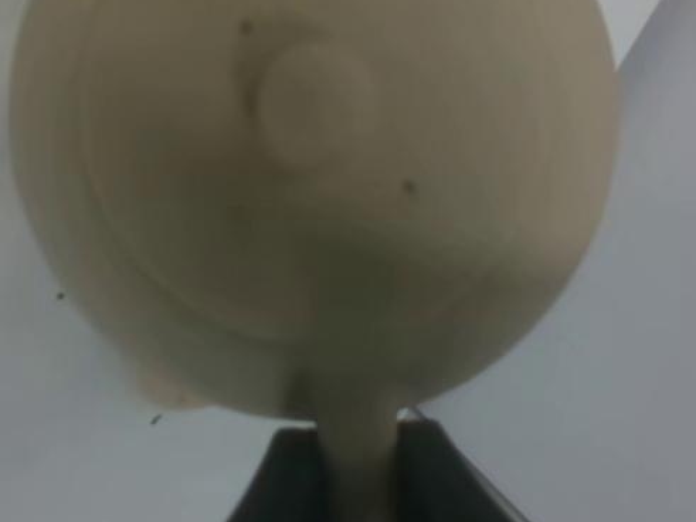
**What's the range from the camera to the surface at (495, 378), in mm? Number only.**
552

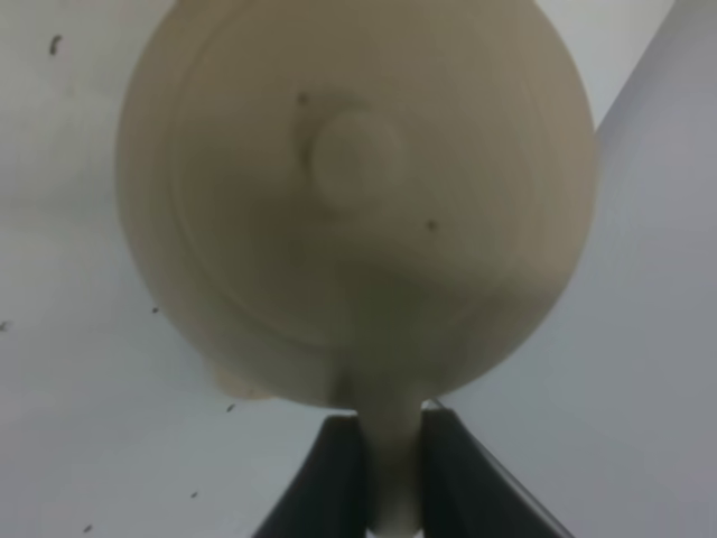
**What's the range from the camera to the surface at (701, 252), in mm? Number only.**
408

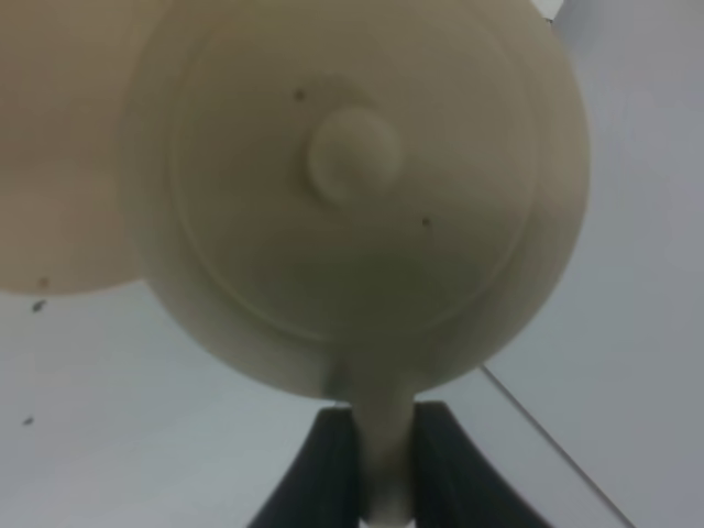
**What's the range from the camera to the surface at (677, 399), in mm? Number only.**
300

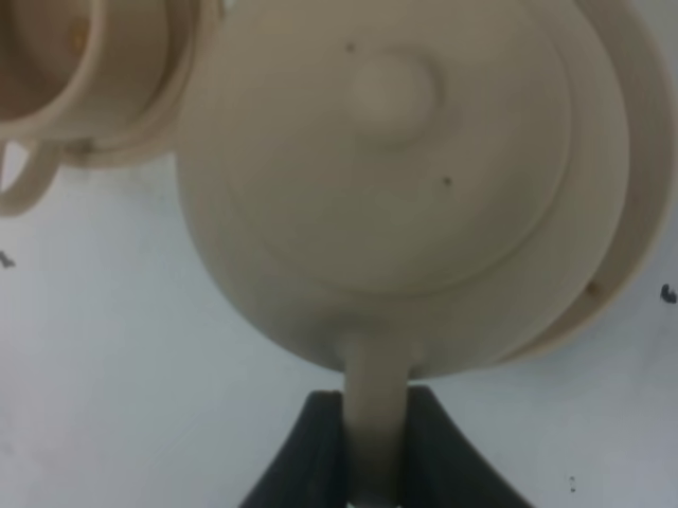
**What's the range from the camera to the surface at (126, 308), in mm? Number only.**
184

